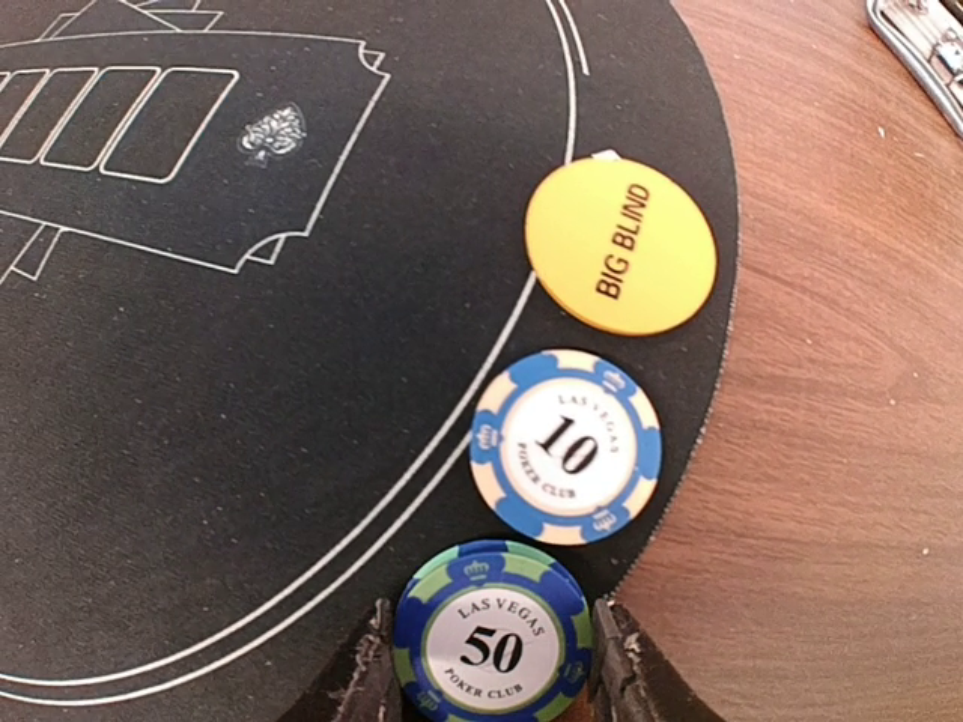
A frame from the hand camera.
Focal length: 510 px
The depth at the blue-white chip at column 566, row 436 is 101 mm.
The blue-white chip at column 566, row 436 is roughly 39 mm across.
